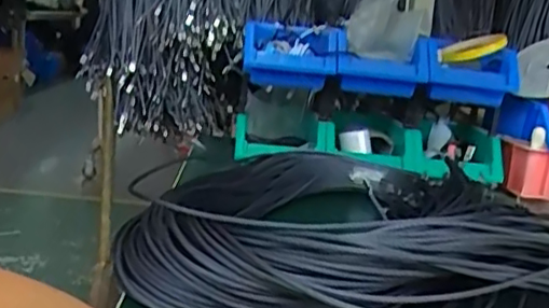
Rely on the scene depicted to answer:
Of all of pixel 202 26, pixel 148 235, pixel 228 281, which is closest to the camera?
pixel 228 281

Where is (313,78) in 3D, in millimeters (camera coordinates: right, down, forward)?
(51, -101, 870)

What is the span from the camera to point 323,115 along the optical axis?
996mm

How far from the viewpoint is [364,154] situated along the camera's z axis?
3.003 ft

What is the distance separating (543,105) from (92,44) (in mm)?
1051

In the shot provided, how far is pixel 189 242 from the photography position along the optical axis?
1.521ft

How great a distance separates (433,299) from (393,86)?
504 mm

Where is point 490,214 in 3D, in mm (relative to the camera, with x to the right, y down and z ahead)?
(183, 52, 559)

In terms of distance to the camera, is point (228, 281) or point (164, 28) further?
point (164, 28)

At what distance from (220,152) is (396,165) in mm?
296

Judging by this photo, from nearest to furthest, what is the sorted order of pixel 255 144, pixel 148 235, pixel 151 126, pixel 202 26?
1. pixel 148 235
2. pixel 255 144
3. pixel 202 26
4. pixel 151 126

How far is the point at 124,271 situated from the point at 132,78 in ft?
2.745

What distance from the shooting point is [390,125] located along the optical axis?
3.349ft

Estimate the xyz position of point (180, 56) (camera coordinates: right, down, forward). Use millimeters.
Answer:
(-180, -187, 1260)

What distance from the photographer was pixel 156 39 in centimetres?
125.6

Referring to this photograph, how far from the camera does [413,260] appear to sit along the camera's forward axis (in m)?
0.436

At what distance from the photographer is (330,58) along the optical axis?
3.013ft

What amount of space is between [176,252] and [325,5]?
0.802m

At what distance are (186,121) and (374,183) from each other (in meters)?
0.566

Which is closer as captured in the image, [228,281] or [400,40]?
[228,281]

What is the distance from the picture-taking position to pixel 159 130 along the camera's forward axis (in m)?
1.335

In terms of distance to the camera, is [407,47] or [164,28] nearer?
[407,47]

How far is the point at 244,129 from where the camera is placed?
95.4 cm
